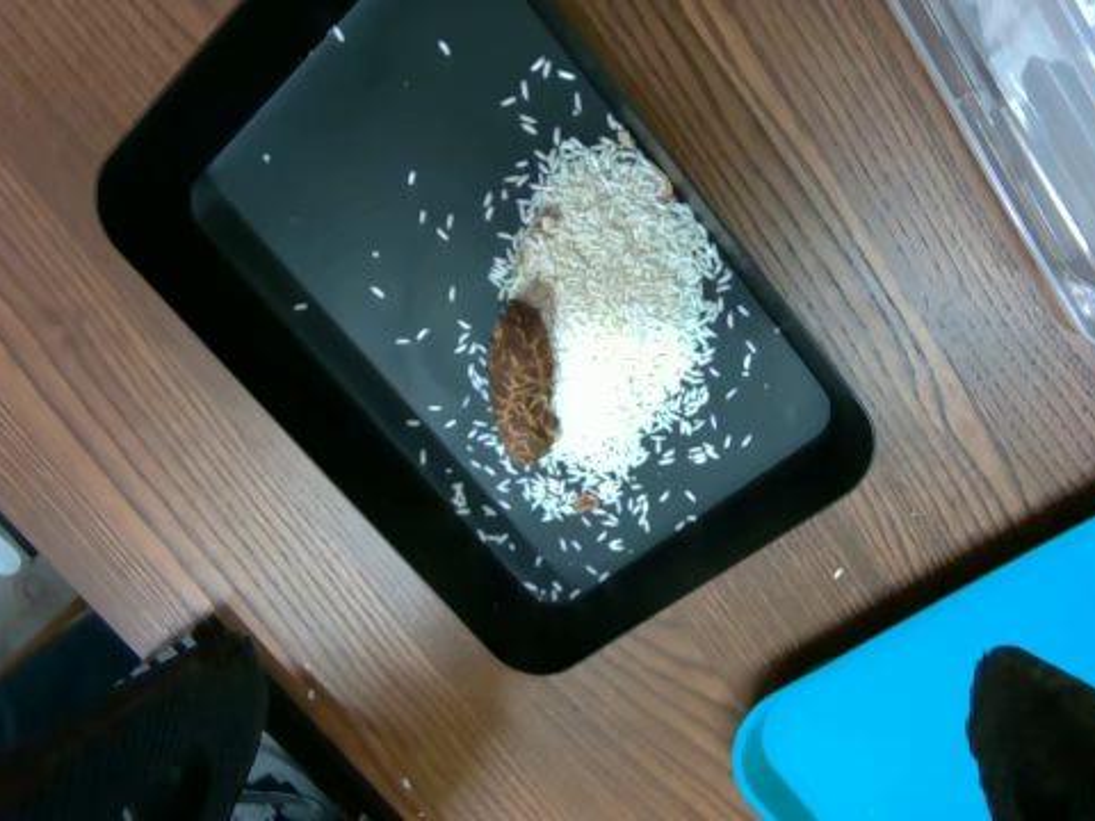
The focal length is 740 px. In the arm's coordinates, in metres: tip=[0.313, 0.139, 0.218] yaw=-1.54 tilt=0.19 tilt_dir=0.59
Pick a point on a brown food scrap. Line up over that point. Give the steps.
Brown food scrap: at (518, 372)
Going straight down, the gripper lands at: (672, 340)
Gap right in the image: about -0.059 m
Gap up in the image: about -0.011 m
Image right, in the arm's axes = (cos(yaw), sin(yaw)) = (cos(-1.54), sin(-1.54)) = (0.031, -1.000)
Image up, in the arm's axes = (-sin(yaw), cos(yaw)) = (1.000, 0.031)
Move = gap right * image right + gap up * image up = -0.059 * (0.031, -1.000) + (-0.011) * (1.000, 0.031) = (-0.013, 0.059) m
New position = tip + move = (0.313, 0.139) + (-0.013, 0.059) = (0.300, 0.198) m
Length of the move = sqrt((-0.013)^2 + 0.059^2) = 0.060 m
Lined up before moving (within 0.02 m)? 0.060 >= 0.02, so no
